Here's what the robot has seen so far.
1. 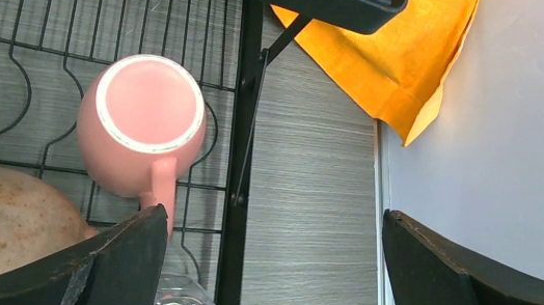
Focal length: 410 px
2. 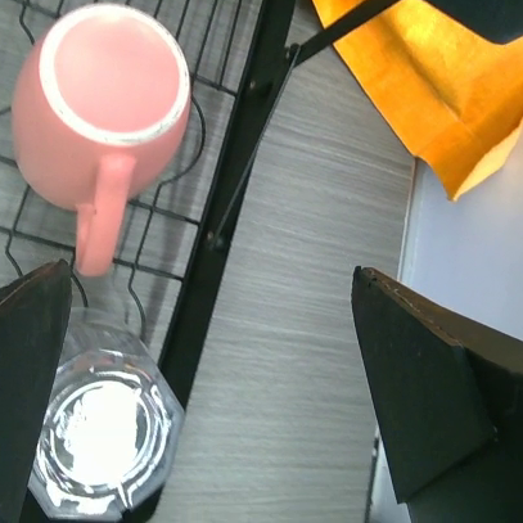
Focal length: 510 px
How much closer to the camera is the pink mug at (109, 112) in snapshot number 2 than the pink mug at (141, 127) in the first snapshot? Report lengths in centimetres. 2.9 cm
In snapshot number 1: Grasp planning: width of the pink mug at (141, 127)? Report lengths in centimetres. 6.7 cm
